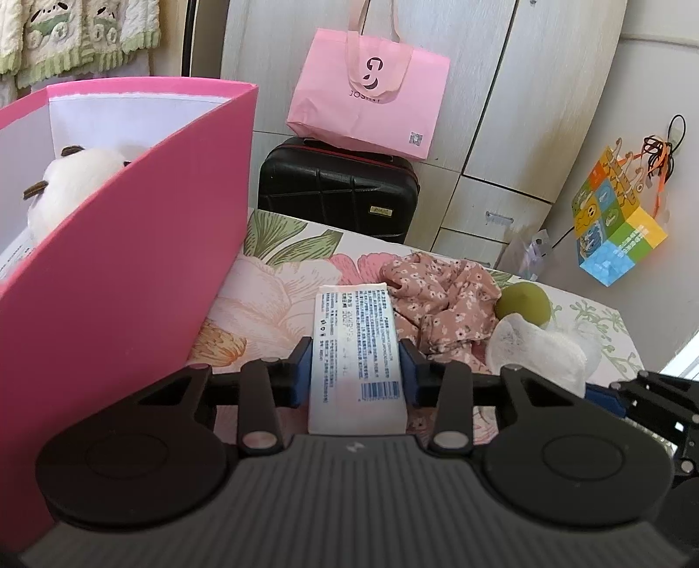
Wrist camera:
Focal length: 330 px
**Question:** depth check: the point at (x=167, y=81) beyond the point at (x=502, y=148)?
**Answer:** No.

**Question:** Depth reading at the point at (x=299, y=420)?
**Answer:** Approx. 13.5 cm.

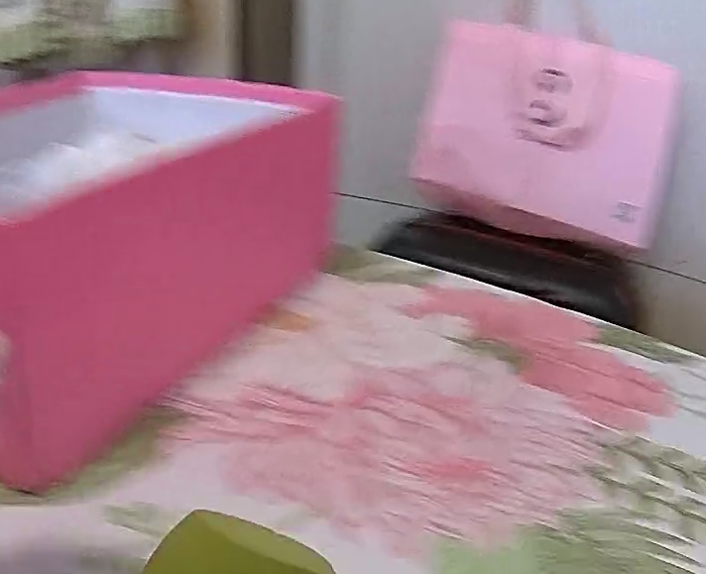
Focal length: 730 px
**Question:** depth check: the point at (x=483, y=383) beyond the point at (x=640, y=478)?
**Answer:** Yes.

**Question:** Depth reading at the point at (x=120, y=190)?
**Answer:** Approx. 25.7 cm.

